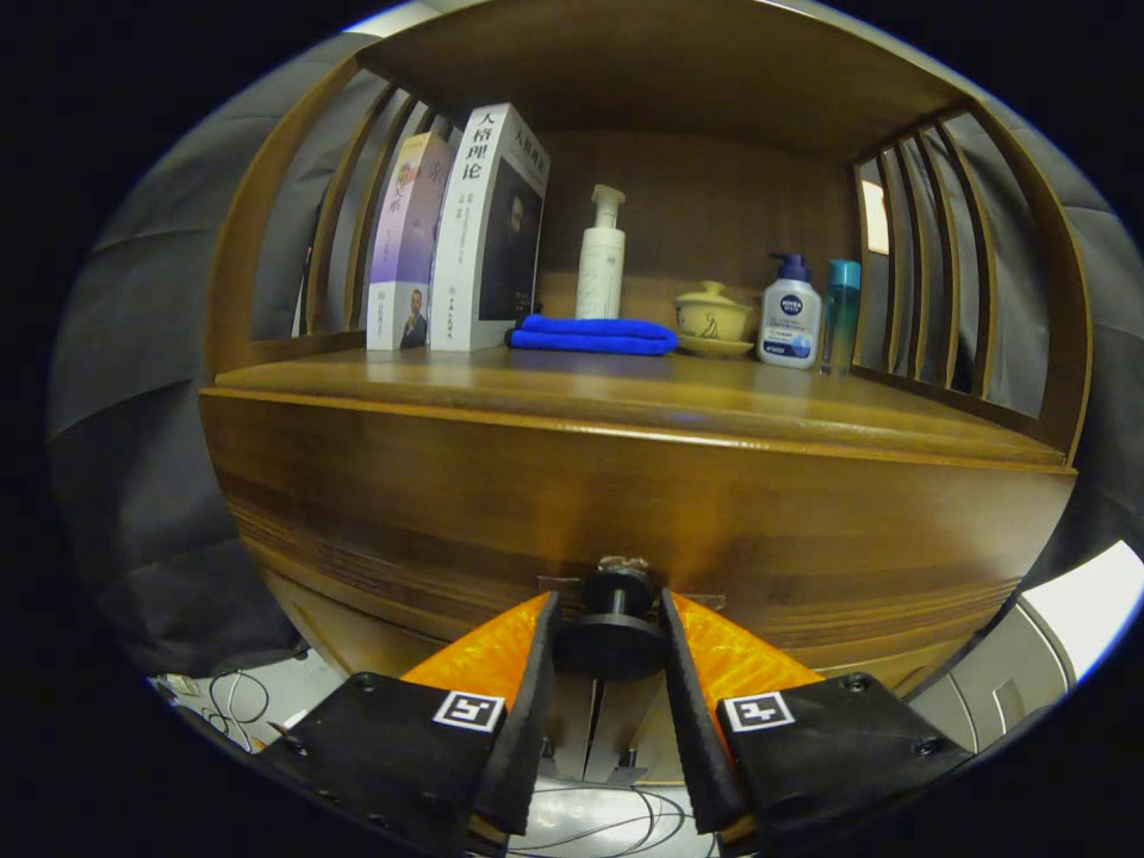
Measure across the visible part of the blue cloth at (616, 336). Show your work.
True span ≈ 13.5 cm
Edge pixels: (513, 331), (676, 339)
Span in the image = √((676 - 513)² + (339 - 331)²) = 163 px
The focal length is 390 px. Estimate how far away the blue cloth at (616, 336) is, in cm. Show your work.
Depth = focal length × true span / span in the image = 390 × 13.5 / 163 = 32.3 cm
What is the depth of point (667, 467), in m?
0.127
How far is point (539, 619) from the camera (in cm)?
11.8
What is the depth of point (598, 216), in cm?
33.5
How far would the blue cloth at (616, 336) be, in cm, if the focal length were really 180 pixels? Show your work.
Depth = focal length × true span / span in the image = 180 × 13.5 / 163 = 14.9 cm
